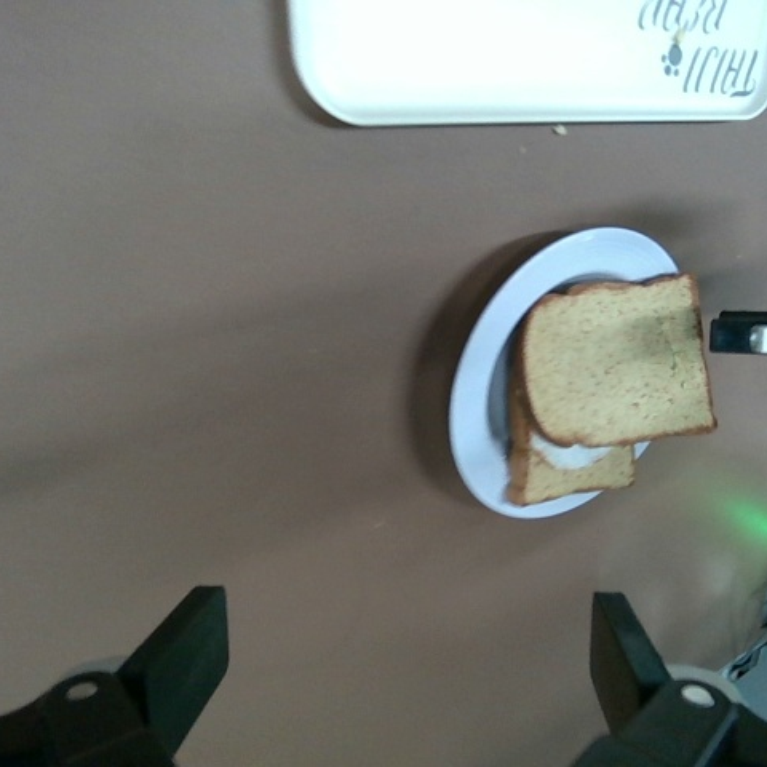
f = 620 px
[request] TCP to the slice at x=612, y=360, side/vertical/depth components?
A) 12.0 cm left; 6.0 cm up; 25.9 cm forward B) 12.0 cm left; 6.0 cm down; 25.9 cm forward C) 12.0 cm right; 6.0 cm up; 25.9 cm forward D) 12.0 cm right; 6.0 cm down; 25.9 cm forward
[reply] C) 12.0 cm right; 6.0 cm up; 25.9 cm forward
[request] In 3D, how far are the fingertips from the plate at x=382, y=63?
A) 13.8 cm B) 3.3 cm C) 28.2 cm D) 6.7 cm
[reply] C) 28.2 cm
